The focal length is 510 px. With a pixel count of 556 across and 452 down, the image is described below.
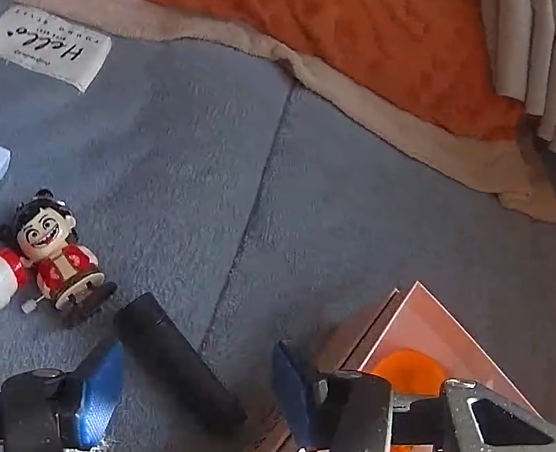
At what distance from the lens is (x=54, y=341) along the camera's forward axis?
22.3cm

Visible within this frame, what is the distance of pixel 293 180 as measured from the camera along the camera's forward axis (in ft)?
1.089

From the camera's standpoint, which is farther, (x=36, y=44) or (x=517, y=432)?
(x=36, y=44)

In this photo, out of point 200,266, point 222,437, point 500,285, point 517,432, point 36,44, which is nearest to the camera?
point 517,432

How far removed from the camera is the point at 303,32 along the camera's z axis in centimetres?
38.6

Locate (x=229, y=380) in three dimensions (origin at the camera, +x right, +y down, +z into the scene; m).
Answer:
(-0.023, 0.076, 0.247)

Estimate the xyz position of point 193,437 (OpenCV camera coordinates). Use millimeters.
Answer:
(-37, 99, 225)

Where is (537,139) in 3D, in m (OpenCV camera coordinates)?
(0.257, -0.083, 0.459)

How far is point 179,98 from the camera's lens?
335 mm

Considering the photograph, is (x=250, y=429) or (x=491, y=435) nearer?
(x=491, y=435)

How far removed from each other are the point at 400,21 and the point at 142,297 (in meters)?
0.306

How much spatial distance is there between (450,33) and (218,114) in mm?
218

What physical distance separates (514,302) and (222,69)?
0.926 feet

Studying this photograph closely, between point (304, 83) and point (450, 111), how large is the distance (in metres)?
0.130

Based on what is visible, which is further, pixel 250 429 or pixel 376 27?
pixel 376 27

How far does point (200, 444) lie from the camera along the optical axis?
0.224 metres

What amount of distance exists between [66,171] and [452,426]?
254mm

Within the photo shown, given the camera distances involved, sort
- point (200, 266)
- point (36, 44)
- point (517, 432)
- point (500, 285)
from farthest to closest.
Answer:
point (500, 285)
point (36, 44)
point (200, 266)
point (517, 432)

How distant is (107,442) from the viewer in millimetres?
208

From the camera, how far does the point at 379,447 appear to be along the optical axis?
0.240 feet

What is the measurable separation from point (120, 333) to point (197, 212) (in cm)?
8.5

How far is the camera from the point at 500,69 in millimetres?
399

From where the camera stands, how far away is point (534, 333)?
14.38 inches
